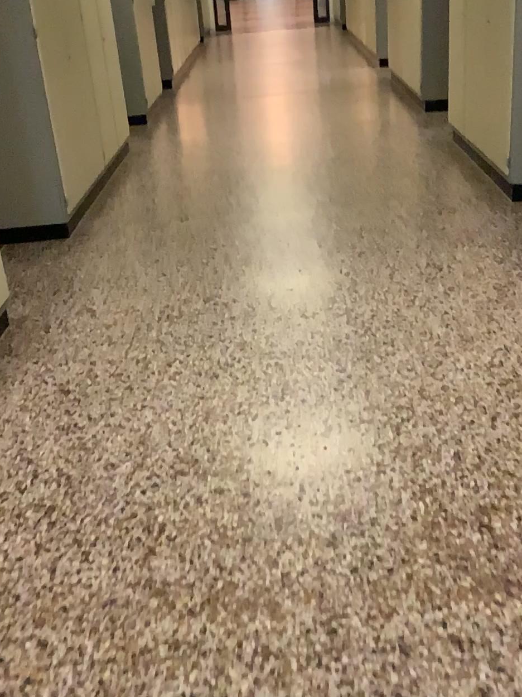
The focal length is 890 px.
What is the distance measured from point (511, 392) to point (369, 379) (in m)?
0.51

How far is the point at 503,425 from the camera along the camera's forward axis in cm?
287

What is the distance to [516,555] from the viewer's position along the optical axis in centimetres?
226

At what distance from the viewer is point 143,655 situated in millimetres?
2046

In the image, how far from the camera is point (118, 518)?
102 inches

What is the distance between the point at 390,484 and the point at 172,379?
111cm

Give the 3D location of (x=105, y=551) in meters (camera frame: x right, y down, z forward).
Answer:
(-0.43, 0.56, 2.44)

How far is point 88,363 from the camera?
363 cm

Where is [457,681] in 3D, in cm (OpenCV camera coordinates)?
(42, 71, 189)

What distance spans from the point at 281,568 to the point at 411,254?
2540mm

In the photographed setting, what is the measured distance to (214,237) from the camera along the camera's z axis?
16.4 feet

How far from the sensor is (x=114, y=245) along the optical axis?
5.01 metres

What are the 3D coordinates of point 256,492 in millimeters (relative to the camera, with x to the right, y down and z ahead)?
(-13, 432, 2661)

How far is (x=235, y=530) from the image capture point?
2.49m

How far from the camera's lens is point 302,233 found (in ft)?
16.2
